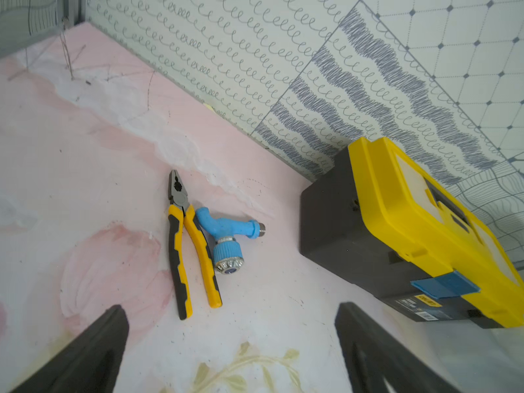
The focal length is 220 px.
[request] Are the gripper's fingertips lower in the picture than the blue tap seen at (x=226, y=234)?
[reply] yes
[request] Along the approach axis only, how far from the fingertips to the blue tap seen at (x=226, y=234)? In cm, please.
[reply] 17.7
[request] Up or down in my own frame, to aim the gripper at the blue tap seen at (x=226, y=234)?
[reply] down
